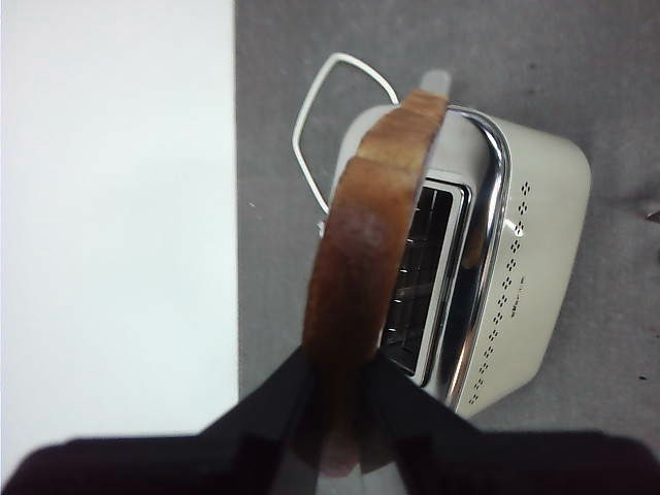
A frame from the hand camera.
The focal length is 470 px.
How much distance separates the camera from the cream toaster at x=515, y=257? (Unit: millimeters) Answer: Approximately 327mm.
what is distance of point x=45, y=342 to the camera
(Unit: millimeters) Answer: The depth is 652mm.
Between point x=308, y=140 and point x=622, y=78, which is at greater depth? Answer: Point x=308, y=140 is the farther one.
